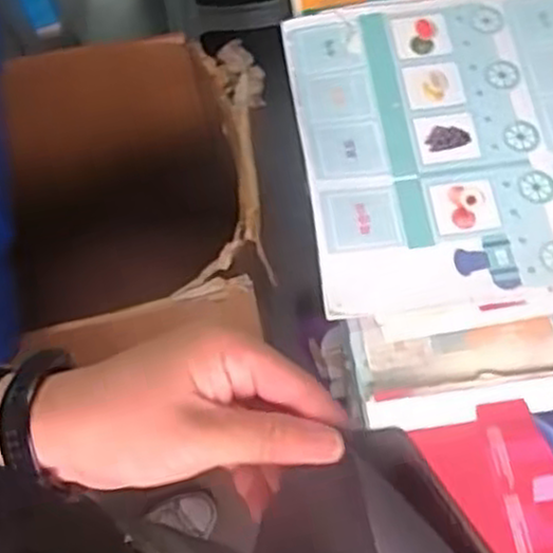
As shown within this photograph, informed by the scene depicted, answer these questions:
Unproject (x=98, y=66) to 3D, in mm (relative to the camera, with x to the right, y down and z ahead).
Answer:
(-278, -330, 1200)

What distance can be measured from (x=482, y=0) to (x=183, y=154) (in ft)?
1.835

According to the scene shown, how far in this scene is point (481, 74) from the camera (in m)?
0.926

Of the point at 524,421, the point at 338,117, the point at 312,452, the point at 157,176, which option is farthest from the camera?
the point at 157,176

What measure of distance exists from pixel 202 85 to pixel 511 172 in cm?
53.7

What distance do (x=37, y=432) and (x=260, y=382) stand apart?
0.332ft

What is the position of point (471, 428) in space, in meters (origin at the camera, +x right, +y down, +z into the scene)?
(0.187, 0.146, 0.776)

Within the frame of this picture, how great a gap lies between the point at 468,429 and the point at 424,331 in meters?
0.107

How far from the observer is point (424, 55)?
36.76 inches

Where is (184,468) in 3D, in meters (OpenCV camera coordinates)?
(-0.040, 0.084, 0.349)

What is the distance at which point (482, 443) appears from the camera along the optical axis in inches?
30.31

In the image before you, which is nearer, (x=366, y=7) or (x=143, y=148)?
(x=366, y=7)

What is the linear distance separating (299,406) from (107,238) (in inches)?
43.37

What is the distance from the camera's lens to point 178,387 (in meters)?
0.345

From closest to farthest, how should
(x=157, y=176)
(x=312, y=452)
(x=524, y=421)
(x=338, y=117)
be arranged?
1. (x=312, y=452)
2. (x=524, y=421)
3. (x=338, y=117)
4. (x=157, y=176)

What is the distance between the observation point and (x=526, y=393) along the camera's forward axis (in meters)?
0.784

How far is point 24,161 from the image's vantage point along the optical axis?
132.2cm

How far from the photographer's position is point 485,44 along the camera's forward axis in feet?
3.082

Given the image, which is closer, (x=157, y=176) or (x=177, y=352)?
(x=177, y=352)

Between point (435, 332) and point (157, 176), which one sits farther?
point (157, 176)

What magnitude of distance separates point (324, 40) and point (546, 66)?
10.43 inches

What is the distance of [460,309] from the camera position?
825 millimetres

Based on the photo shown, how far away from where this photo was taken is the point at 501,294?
829 mm
